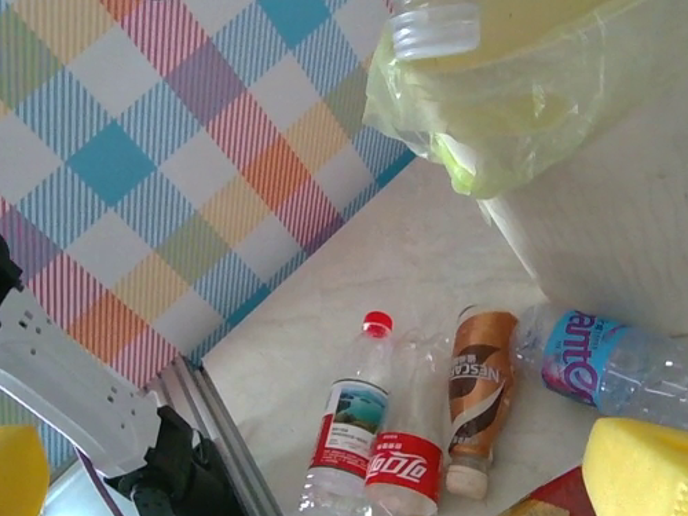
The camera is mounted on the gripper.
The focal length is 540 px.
**Question:** How far back from the lens is the bin located at (x=641, y=190)? [millimetres]
**Answer:** 339 millimeters

**Question:** Horizontally speaking, is the bin located at (x=641, y=190) right of the tool tip?
**Answer:** Yes

